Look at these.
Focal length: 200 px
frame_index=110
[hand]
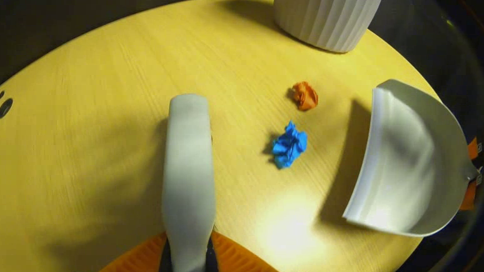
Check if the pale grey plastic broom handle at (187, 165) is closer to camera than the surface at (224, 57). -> Yep
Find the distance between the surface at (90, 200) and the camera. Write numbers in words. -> Fourteen centimetres
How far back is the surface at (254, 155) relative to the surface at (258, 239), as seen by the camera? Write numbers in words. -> Three centimetres
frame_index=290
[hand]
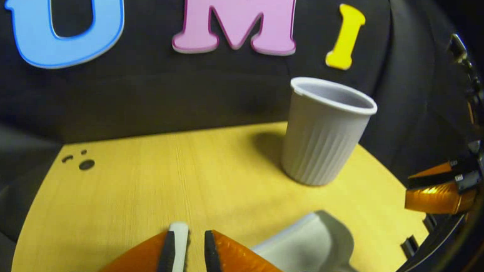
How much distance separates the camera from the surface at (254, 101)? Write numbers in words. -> Fifty-eight centimetres
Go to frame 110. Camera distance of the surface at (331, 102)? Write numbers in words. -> Twenty-three centimetres
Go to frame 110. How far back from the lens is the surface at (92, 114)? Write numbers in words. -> Eighteen centimetres
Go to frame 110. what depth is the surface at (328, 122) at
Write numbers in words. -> Twenty-two centimetres
